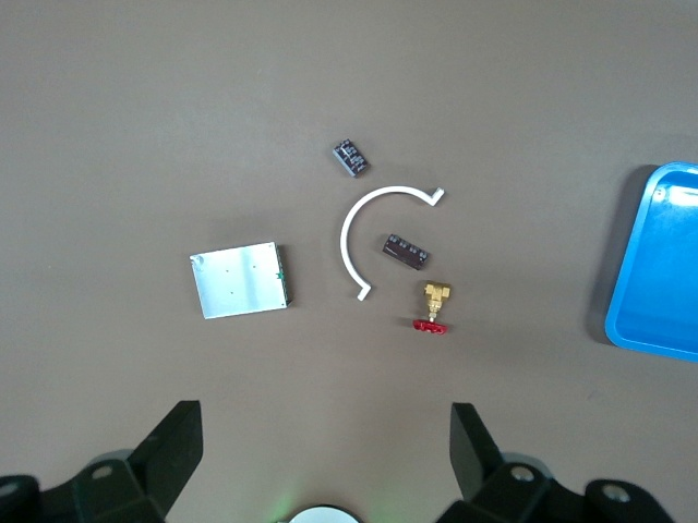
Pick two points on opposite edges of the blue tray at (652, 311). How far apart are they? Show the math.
Real size ≈ 24.8 cm
Edges: (651, 175), (651, 352)
Size in pixels = 352 − 175 = 177 px
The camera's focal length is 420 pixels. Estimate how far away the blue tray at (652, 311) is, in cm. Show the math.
Distance from the camera = focal length × real size ÷ size in pixels = 420 × 24.8 ÷ 177 = 58.8 cm
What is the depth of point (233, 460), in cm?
71.1
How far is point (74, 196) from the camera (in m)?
0.656
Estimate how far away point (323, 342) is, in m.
0.665
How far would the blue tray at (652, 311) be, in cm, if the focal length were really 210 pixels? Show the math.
Distance from the camera = focal length × real size ÷ size in pixels = 210 × 24.8 ÷ 177 = 29.4 cm
